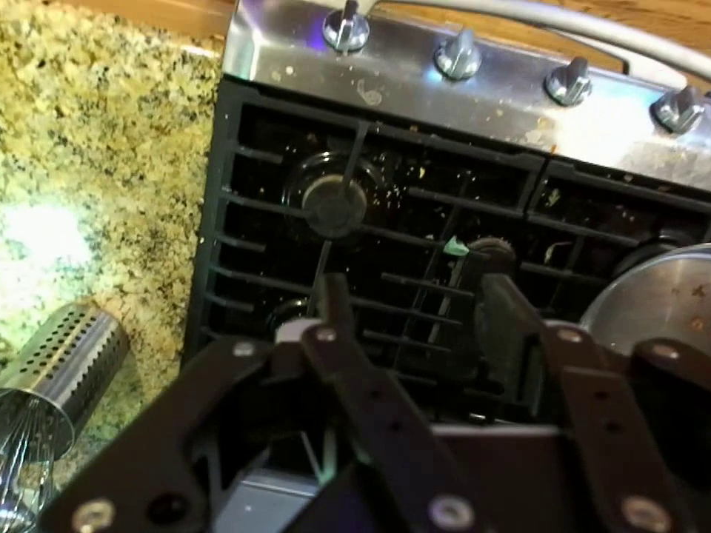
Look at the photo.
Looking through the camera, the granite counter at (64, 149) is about 647 millimetres away.
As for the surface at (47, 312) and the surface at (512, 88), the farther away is the surface at (47, 312).
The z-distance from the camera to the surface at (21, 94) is 615 millimetres.
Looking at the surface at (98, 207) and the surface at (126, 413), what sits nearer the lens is the surface at (98, 207).
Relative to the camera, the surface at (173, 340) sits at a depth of 783 millimetres.
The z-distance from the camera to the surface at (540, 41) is 736 millimetres.
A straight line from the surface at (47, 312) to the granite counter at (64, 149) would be 256 millimetres long.
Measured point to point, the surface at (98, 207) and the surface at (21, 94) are 156 millimetres apart.
